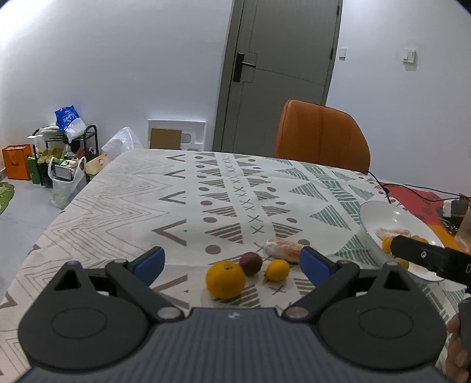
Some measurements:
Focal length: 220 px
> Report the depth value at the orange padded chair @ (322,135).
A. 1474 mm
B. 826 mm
B. 826 mm
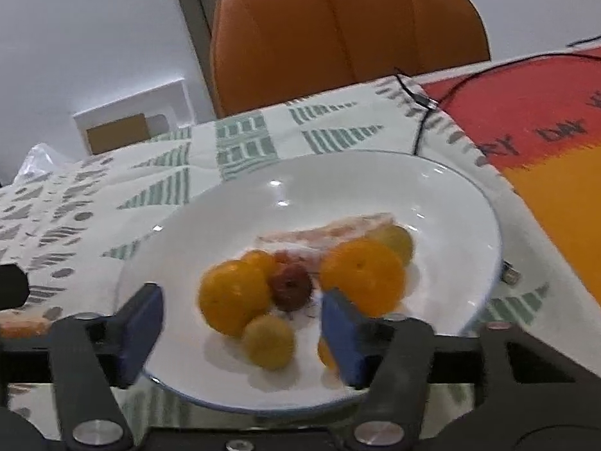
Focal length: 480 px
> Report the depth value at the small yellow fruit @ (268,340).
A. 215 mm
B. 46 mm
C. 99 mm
A. 215 mm
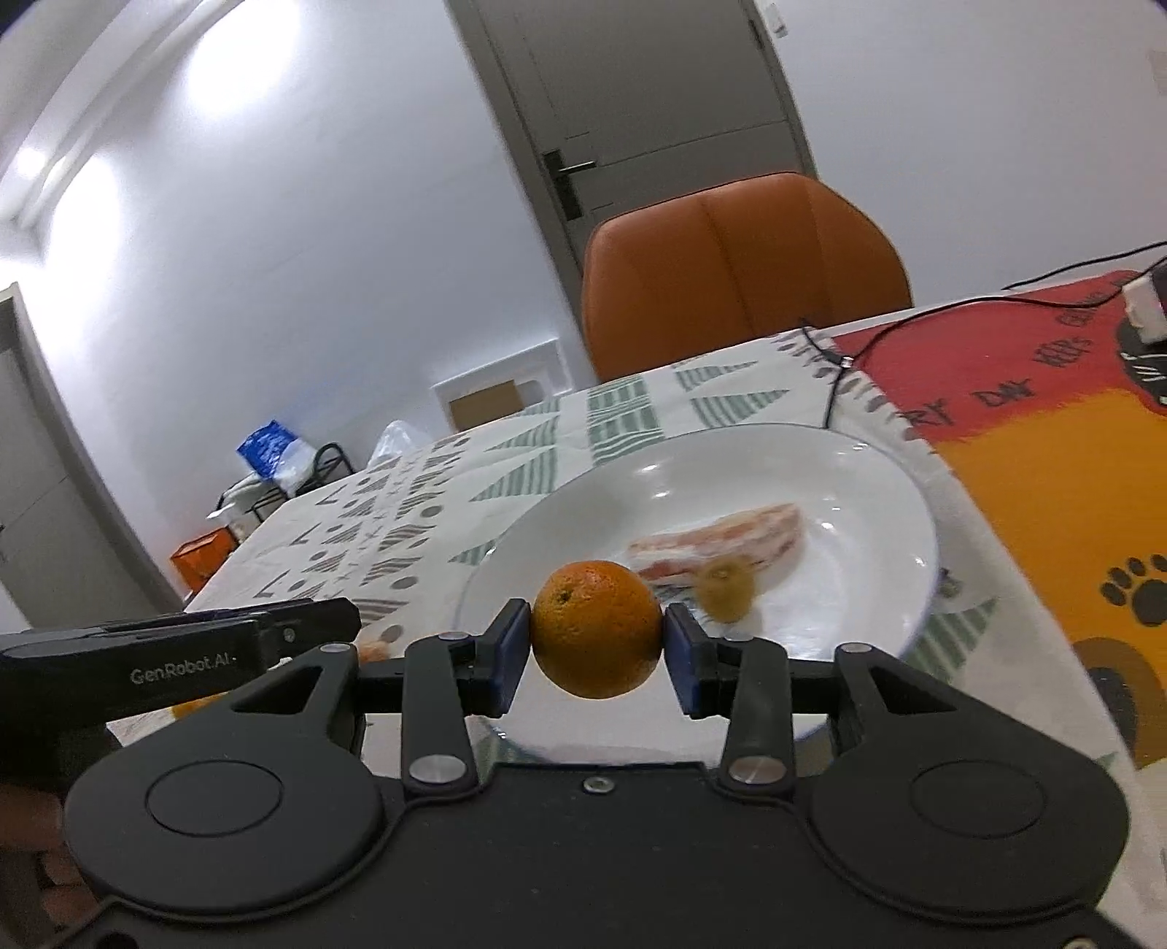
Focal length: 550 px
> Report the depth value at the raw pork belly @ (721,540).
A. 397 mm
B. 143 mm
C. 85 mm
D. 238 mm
D. 238 mm
